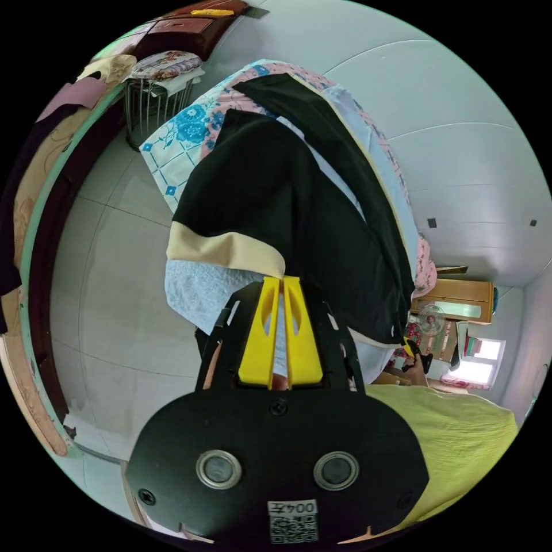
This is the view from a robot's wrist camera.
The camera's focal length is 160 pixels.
The depth of the spot at pixel (378, 301) is 54.3cm.
The distance from the camera to the spot at pixel (398, 288) is 62.6cm.
From the camera's viewpoint, the farther of the spot at pixel (187, 168) and the spot at pixel (382, 350) is the spot at pixel (382, 350).
